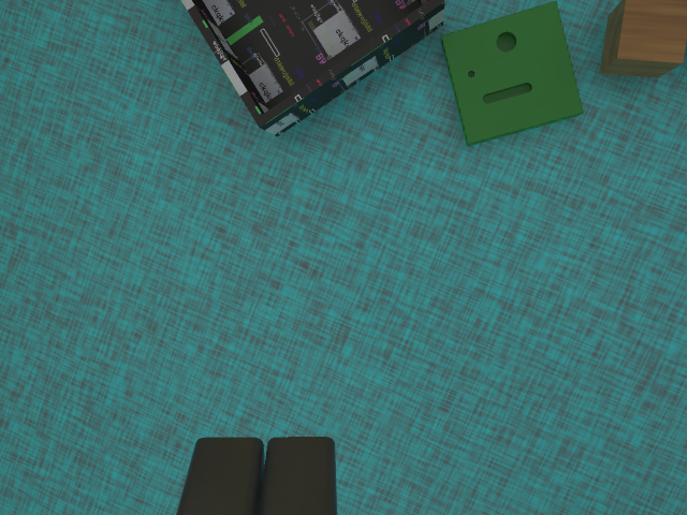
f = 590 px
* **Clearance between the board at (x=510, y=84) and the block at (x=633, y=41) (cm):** 1.7
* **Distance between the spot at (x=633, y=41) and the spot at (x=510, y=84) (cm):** 6.8
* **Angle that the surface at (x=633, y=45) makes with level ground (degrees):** 0
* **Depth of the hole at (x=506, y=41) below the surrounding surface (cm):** 0.7
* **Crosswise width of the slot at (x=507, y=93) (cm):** 0.6
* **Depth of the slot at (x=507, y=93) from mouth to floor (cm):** 0.6
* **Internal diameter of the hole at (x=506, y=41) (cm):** 1.2
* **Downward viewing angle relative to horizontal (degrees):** 80
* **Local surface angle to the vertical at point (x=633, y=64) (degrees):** 1
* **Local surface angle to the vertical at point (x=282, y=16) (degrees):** 90
